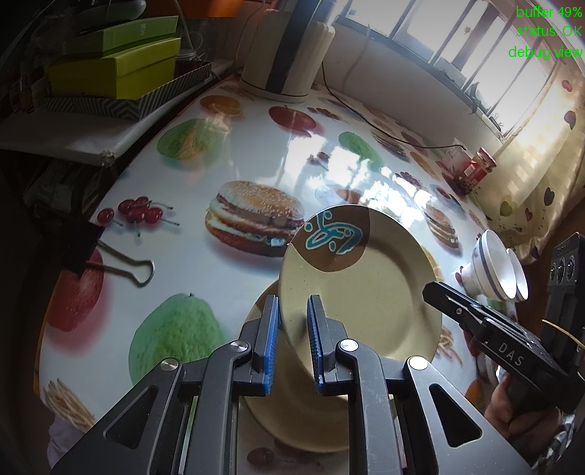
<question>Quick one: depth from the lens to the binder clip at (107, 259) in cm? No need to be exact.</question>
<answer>~14 centimetres</answer>
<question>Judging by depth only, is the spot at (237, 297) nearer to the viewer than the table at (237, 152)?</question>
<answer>yes</answer>
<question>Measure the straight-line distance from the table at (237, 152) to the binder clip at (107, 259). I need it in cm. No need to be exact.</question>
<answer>~18 centimetres</answer>
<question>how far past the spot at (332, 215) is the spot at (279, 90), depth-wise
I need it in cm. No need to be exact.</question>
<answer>~19 centimetres</answer>
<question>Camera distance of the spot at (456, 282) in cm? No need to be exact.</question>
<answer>~27 centimetres</answer>
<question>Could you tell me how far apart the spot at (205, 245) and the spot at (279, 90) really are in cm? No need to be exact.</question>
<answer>~32 centimetres</answer>
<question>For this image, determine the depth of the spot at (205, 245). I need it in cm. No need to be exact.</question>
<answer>~18 centimetres</answer>
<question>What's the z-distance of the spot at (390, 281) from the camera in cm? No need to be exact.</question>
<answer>~17 centimetres</answer>
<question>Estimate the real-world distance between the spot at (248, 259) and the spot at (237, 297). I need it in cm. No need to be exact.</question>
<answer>~3 centimetres</answer>
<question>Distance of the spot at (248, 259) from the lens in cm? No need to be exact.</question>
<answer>~19 centimetres</answer>
